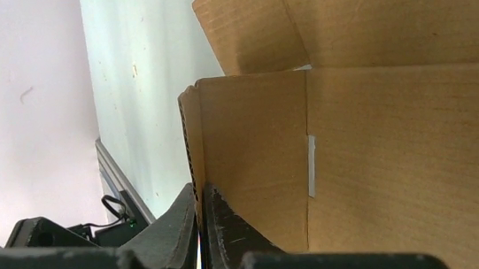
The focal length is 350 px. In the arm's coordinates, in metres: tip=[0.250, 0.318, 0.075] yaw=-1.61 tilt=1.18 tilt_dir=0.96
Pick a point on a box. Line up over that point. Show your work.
Box: at (352, 153)
Going straight down, the gripper lands at: (243, 179)
Offset right in the image ≈ 0.028 m
Offset up in the image ≈ 0.017 m
Image right, in the arm's axes = (cos(yaw), sin(yaw)) = (cos(-1.61), sin(-1.61)) = (-0.039, -0.999)
Image up, in the arm's axes = (-sin(yaw), cos(yaw)) = (0.999, -0.039)
Move = offset right × image right + offset up × image up = 0.028 × (-0.039, -0.999) + 0.017 × (0.999, -0.039) = (0.016, -0.029) m
Goal = tip + move = (0.250, 0.318) + (0.016, -0.029) = (0.266, 0.289) m
Distance to move = √(0.016² + (-0.029)²) = 0.033 m
Already lined up (within 0.02 m)? 0.033 ≥ 0.02, so no
